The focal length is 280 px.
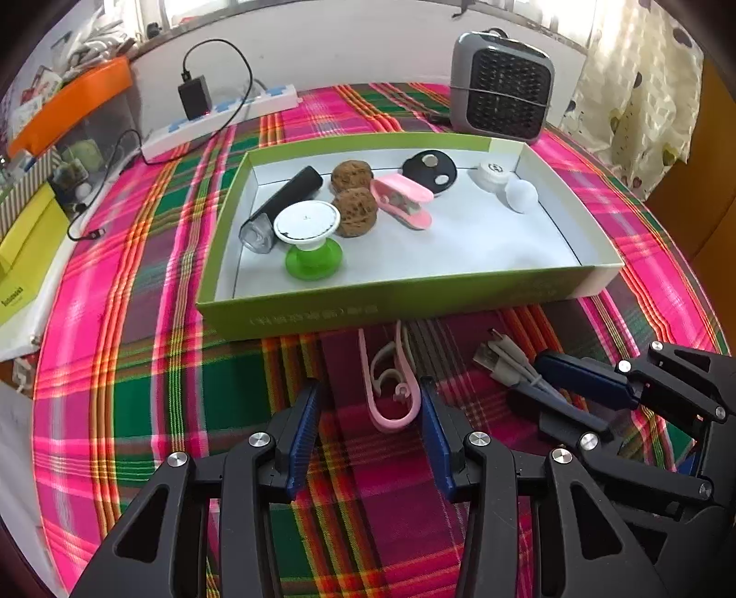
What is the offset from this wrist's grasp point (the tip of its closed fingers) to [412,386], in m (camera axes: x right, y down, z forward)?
(0.019, -0.003, -0.014)

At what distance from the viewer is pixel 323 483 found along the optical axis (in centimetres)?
10.5

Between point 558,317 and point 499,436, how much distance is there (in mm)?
84

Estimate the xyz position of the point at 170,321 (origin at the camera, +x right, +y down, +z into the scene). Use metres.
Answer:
(-0.122, 0.006, 0.145)

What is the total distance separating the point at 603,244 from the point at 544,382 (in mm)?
109

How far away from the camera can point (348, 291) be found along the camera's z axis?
11.3cm

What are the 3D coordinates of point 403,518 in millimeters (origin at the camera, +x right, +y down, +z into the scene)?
(15, 87, 96)

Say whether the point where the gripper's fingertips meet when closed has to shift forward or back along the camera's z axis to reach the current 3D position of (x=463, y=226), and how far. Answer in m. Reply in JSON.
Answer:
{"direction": "forward", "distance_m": 0.049}

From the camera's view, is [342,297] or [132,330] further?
[132,330]

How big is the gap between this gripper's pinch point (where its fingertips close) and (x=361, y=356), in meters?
0.015

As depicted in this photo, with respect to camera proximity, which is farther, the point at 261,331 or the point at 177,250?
the point at 177,250

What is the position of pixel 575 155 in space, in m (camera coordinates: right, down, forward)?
(0.301, -0.228, 0.280)

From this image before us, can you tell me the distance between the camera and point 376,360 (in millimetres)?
133

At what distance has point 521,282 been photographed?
0.123 m

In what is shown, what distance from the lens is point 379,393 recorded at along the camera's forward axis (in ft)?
0.412

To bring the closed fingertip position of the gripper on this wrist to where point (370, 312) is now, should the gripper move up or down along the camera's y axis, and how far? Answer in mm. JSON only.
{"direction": "up", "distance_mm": 35}

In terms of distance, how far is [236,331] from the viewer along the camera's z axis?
12.9 cm

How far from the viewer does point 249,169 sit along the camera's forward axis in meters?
0.183

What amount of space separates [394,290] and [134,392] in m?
0.160

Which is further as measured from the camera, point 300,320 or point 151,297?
point 151,297

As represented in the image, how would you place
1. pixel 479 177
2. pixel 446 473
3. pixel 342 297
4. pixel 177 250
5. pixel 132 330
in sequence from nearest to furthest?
pixel 446 473 → pixel 342 297 → pixel 132 330 → pixel 177 250 → pixel 479 177

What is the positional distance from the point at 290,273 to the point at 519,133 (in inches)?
11.39

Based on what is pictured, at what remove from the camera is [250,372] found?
13.1 centimetres

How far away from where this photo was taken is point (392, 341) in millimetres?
137

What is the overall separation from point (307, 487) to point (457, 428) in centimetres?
7.0

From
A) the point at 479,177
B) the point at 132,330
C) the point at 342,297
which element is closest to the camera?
the point at 342,297

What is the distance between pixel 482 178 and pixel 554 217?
67 mm
